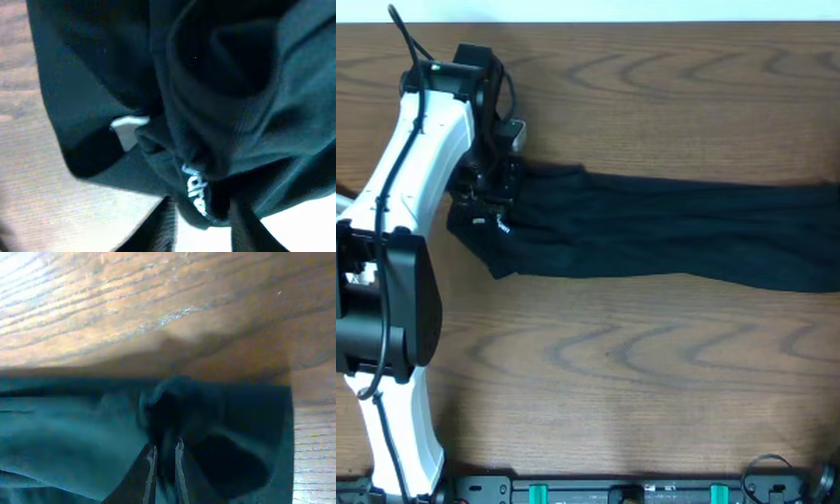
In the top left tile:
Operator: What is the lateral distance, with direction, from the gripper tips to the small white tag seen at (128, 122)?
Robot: Left by 1.8 inches
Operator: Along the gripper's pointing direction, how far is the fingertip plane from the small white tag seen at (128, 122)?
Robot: 2.7 inches
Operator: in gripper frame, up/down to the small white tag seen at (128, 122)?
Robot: Up by 0.3 inches
